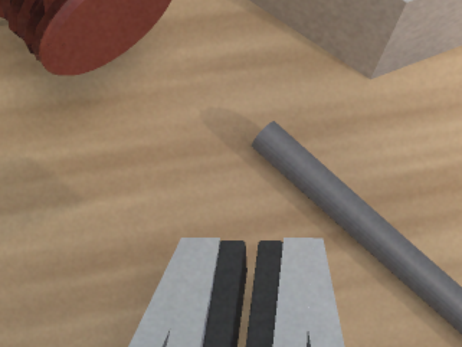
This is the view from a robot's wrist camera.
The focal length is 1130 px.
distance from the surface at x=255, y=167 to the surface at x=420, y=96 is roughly 1 in
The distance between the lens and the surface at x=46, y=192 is 5 in.
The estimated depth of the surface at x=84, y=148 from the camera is 5 in.
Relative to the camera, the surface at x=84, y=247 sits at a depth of 5 in.
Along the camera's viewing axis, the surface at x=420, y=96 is 5 in out.
